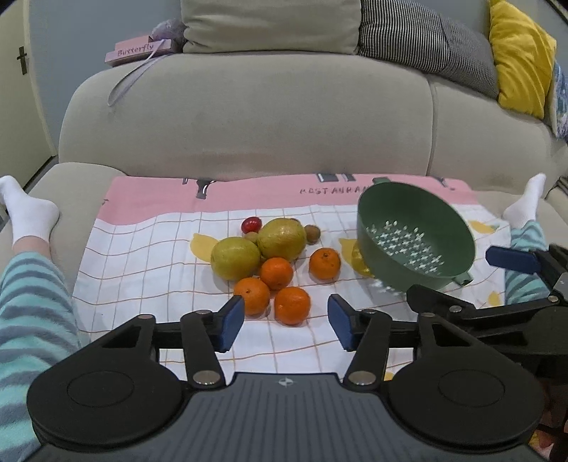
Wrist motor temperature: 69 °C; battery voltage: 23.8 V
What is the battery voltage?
The battery voltage is 23.8 V.
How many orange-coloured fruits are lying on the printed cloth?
There are four orange-coloured fruits on the cloth.
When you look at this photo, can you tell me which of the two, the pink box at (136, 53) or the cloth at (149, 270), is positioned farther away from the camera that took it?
The pink box.
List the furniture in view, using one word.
Sofa
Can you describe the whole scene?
Several fruits and a green bowl sit on a white cloth with a pink border and a floral print. Behind them is a beige sofa with cushions, including a yellow one. Black gripper parts show along the bottom and right of the view.
